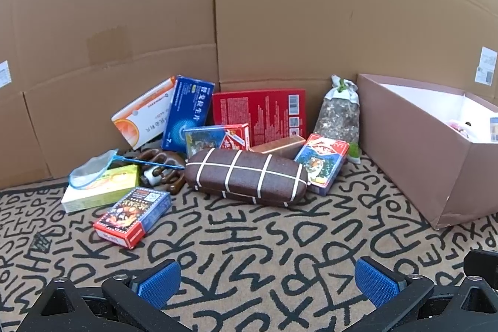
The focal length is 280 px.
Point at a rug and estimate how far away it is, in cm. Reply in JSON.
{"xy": [268, 271], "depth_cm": 24.4}
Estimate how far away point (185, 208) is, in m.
0.323
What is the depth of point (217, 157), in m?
0.338
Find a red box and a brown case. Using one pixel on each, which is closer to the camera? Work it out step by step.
Red box: at (275, 112), depth ≈ 38.6 cm
Brown case: at (246, 176), depth ≈ 31.4 cm
Compare the depths: 31.4 < 38.6
Answer: brown case
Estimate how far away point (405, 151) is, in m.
0.326
